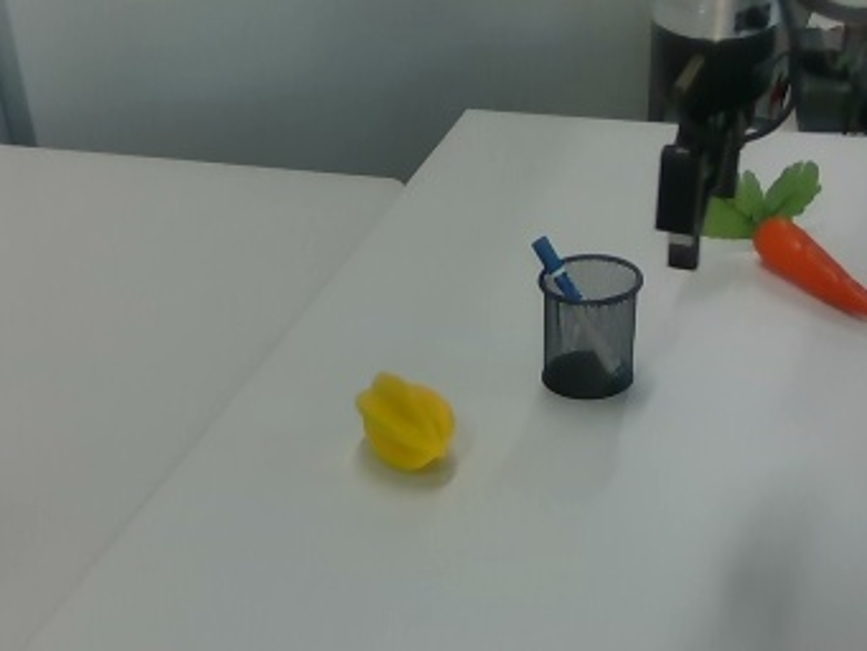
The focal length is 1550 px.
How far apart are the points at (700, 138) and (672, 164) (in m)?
0.031
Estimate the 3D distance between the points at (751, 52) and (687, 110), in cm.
5.4
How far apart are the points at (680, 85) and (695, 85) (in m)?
0.011
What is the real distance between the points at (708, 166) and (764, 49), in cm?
8.8
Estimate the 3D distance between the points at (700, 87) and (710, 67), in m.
0.016
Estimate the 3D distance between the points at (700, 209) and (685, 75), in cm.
9.2
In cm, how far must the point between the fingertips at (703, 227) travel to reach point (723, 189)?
4.4
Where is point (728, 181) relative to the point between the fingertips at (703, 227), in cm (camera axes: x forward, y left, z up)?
1.6, -2.2, 3.6
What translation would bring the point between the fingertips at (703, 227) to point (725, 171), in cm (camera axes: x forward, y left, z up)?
1.1, -1.9, 4.2
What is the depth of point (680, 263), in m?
1.069
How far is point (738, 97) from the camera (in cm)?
99.4
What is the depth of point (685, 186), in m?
1.007
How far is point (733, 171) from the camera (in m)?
1.117
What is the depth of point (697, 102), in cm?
99.8
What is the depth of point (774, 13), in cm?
95.6
